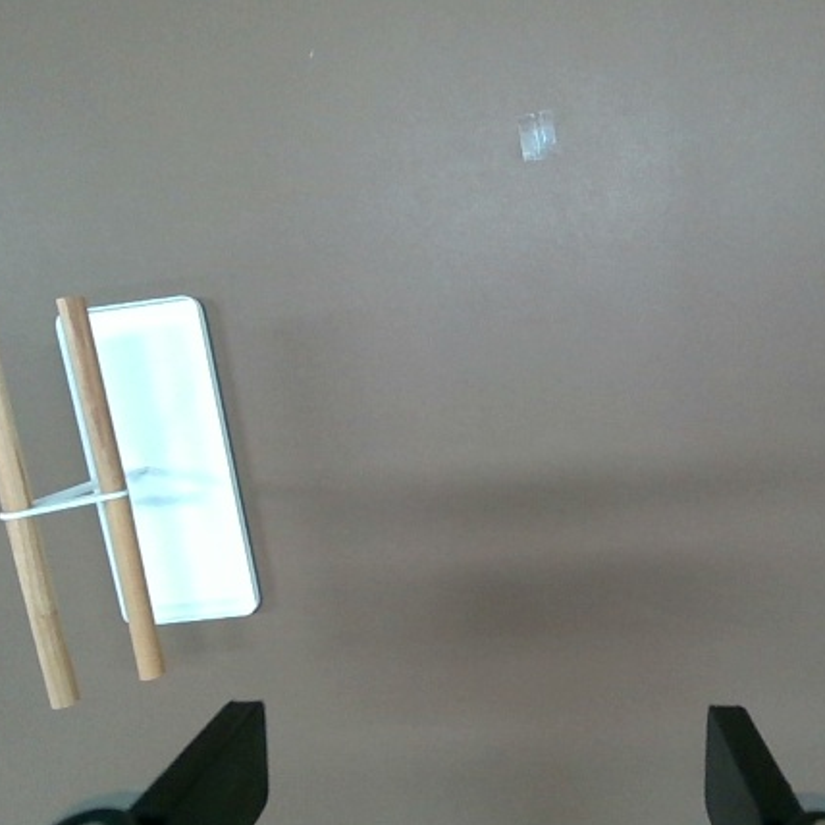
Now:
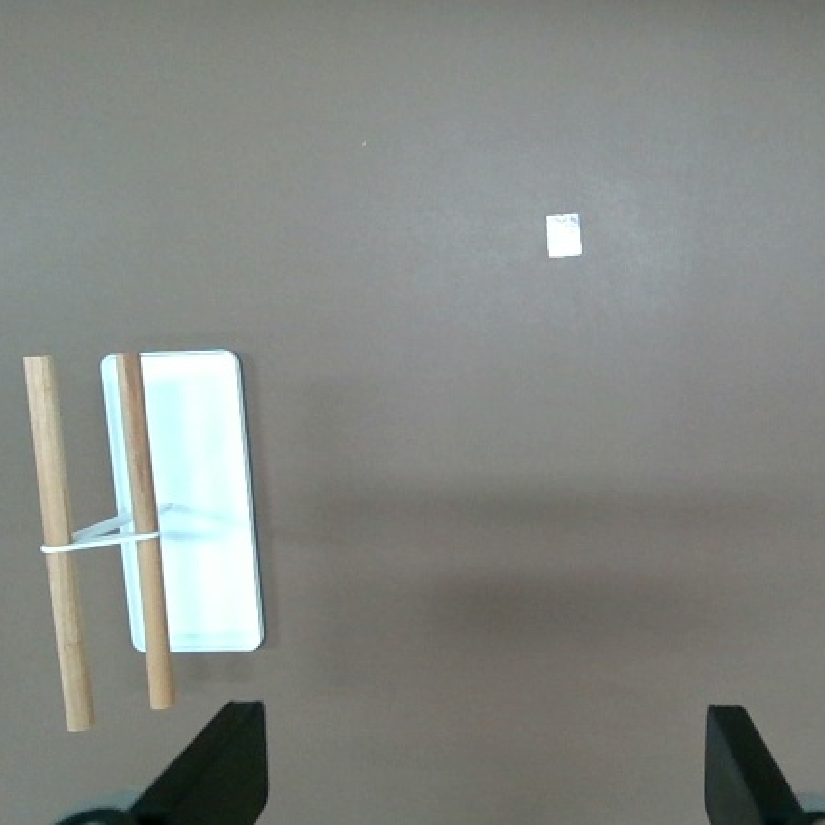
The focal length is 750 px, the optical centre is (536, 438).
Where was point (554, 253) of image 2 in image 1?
[528, 155]
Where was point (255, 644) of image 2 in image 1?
[251, 609]
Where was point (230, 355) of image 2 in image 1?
[191, 301]
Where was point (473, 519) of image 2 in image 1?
[467, 455]
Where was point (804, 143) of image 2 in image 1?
[794, 7]
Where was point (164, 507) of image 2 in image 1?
[140, 471]
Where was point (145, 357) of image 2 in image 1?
[99, 309]
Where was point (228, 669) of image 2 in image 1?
[225, 638]
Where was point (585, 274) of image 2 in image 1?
[564, 179]
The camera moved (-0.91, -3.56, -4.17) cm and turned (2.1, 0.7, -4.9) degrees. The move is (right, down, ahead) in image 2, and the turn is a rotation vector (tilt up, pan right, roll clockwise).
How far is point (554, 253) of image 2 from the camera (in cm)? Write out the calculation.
In image 1: (528, 155)
Lens distortion: small
Without the rotation = (528, 155) rotated by (-2.1, -0.7, 4.9) degrees = (542, 186)
Shift in y = 186 - 253 = -67 px
Pixels from centre = 186 - 438 = -252 px
Depth = (focal length * move down - pixels from centre * move ahead) / shift = (750 * (-3.56) - (-252) * (-4.17)) / (-67) = (-2670 - 1050.84) / (-67) = -3720.84 / (-67) = 55.5 cm
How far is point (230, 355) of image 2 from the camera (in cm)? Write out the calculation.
In image 1: (191, 301)
Lens distortion: small
Without the rotation = (191, 301) rotated by (-2.1, -0.7, 4.9) degrees = (194, 299)
Shift in y = 299 - 355 = -56 px
Pixels from centre = 299 - 438 = -139 px
Depth = (focal length * move down - pixels from centre * move ahead) / shift = (750 * (-3.56) - (-139) * (-4.17)) / (-56) = (-2670 - 579.63) / (-56) = -3249.63 / (-56) = 58.0 cm
